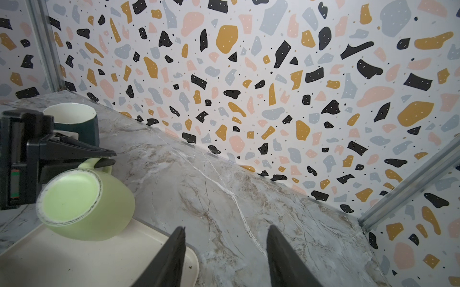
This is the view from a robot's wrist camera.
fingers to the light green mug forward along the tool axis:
7.2 cm
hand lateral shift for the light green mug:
15.4 cm to the left
